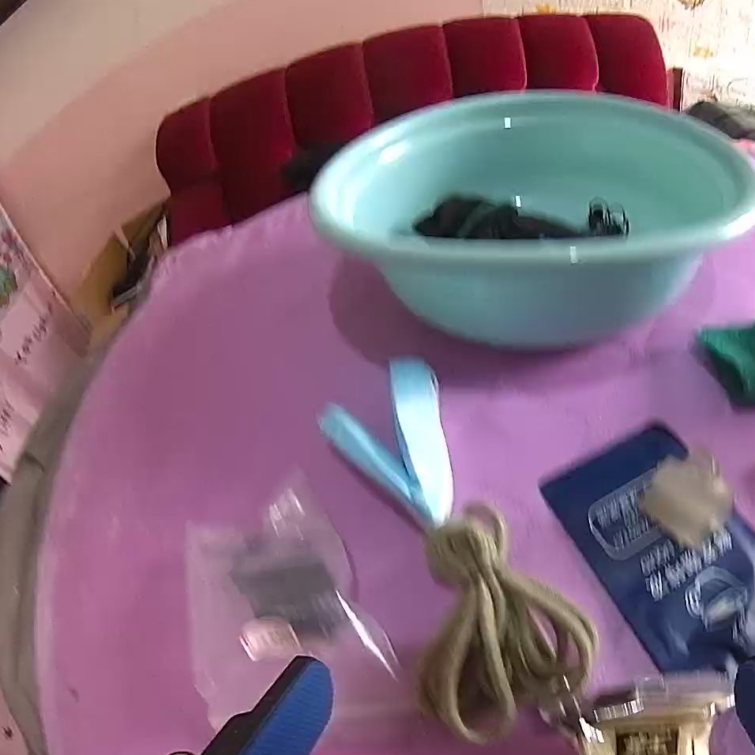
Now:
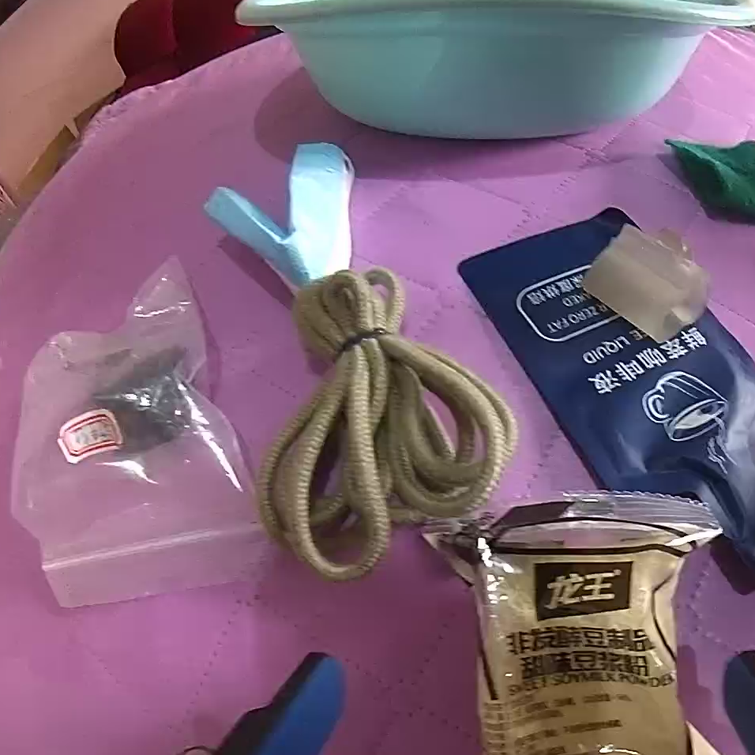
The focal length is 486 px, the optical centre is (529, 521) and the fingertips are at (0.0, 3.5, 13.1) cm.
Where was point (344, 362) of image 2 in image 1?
[474, 593]
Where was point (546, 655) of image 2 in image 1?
out of view
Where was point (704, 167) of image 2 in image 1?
[728, 365]
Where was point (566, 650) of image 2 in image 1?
out of view
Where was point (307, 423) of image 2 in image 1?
[450, 637]
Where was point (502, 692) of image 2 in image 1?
out of view
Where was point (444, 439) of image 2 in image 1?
[548, 646]
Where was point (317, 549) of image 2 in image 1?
[465, 725]
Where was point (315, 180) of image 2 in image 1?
[418, 413]
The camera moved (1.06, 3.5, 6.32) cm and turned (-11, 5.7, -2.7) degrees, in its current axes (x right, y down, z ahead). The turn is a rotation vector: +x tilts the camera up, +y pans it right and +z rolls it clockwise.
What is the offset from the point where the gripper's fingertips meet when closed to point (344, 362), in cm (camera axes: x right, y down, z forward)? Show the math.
Match in image 1: (474, 593)
Lens distortion: too large to triangulate
Depth by eye: about 12.5 cm
Right of the camera: about -5.2 cm
Down from the camera: about -4.5 cm
From the fingertips = (right, down, depth) - fingertips = (-5.2, -4.5, 12.5) - (0.0, 3.5, 13.1) = (-5.2, -8.0, -0.6) cm
Between the fingers? no
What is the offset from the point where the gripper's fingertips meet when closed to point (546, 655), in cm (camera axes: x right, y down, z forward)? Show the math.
Match in image 1: out of view, so can't triangulate
Depth by eye: about 11.3 cm
Right of the camera = (x - centre x) * depth / focal length = (546 - 529) * 11.3 / 486 = 0.4 cm
Down from the camera = (y - centre y) * depth / focal length = (655 - 521) * 11.3 / 486 = 3.1 cm
From the fingertips = (right, down, depth) - fingertips = (0.4, 3.1, 11.3) - (0.0, 3.5, 13.1) = (0.4, -0.4, -1.8) cm
Between the fingers? yes
